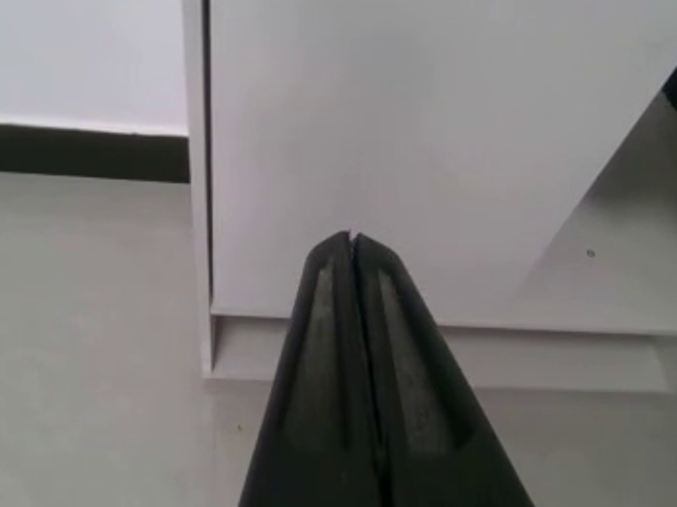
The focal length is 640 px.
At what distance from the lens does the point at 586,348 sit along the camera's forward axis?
24.05 inches

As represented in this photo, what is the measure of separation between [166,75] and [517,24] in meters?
0.370

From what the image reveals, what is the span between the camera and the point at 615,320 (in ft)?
1.666

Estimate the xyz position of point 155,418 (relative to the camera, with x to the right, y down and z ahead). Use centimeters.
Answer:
(-15.5, 13.8, 52.0)

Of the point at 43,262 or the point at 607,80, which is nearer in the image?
the point at 607,80

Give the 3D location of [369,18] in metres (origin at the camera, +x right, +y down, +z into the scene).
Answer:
(0.012, -0.100, 0.279)

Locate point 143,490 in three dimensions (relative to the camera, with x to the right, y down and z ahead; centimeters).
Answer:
(-15.4, 18.7, 48.4)

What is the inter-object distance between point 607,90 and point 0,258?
0.524m

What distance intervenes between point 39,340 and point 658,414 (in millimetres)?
570

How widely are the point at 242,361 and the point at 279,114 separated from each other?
28.9cm

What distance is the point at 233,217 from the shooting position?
370mm

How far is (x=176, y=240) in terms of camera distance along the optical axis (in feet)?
2.043

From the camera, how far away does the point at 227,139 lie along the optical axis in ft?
1.063

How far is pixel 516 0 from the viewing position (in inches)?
10.97

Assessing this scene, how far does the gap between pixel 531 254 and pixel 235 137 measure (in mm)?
212

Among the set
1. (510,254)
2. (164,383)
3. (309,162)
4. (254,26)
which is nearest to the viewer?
(254,26)

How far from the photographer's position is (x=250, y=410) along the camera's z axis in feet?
1.771

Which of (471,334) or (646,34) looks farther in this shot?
(471,334)

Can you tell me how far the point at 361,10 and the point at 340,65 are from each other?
28 millimetres

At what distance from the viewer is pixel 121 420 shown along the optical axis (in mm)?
514

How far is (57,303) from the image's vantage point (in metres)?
0.564

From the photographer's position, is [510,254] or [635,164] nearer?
[510,254]

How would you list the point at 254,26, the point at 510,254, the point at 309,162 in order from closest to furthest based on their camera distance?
the point at 254,26 < the point at 309,162 < the point at 510,254
